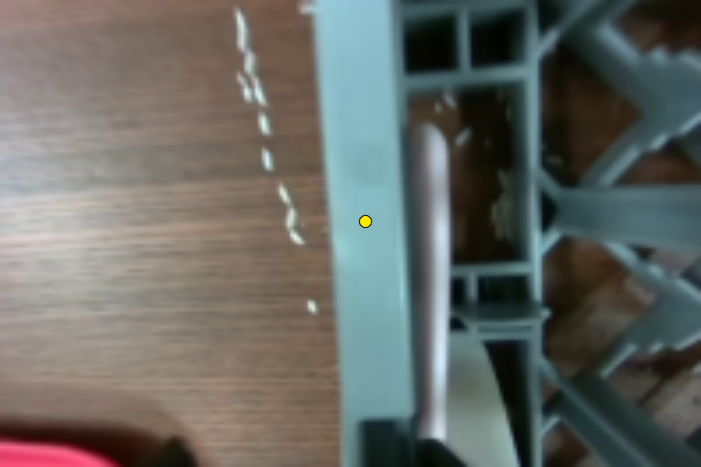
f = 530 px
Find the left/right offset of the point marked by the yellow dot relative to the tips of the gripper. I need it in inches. 0.4 inches right
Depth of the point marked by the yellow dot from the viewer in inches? Roughly 3.0 inches
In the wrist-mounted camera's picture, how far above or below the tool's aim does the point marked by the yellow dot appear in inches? 1.8 inches up
